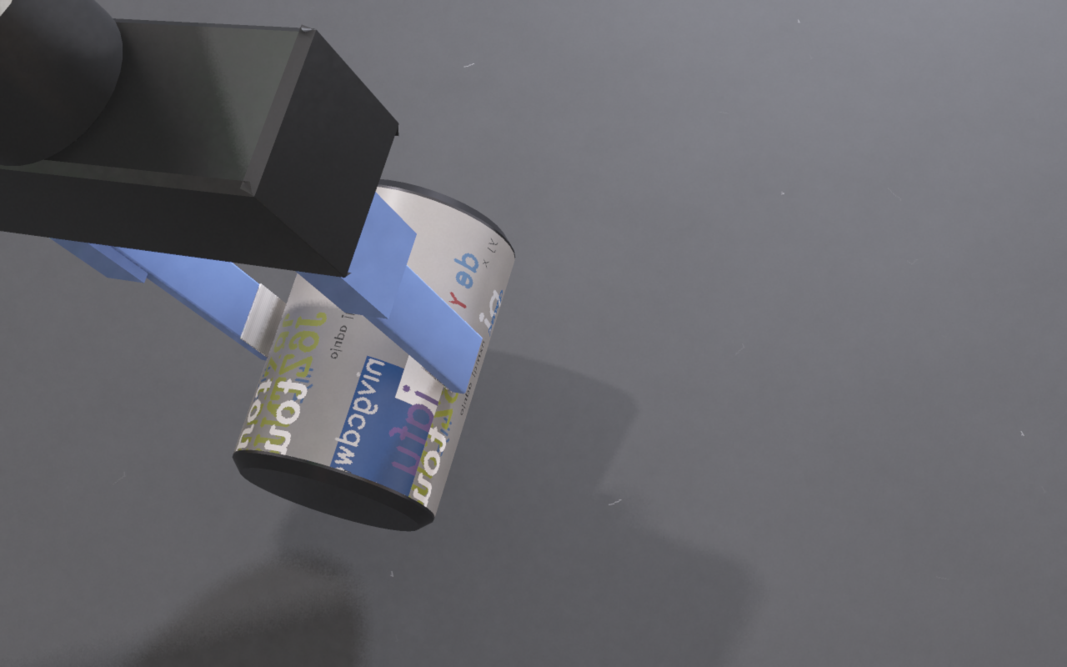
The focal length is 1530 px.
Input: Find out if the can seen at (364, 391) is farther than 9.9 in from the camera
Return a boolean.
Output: true
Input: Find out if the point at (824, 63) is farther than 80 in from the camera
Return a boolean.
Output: false
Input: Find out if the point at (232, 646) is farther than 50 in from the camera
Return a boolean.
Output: false
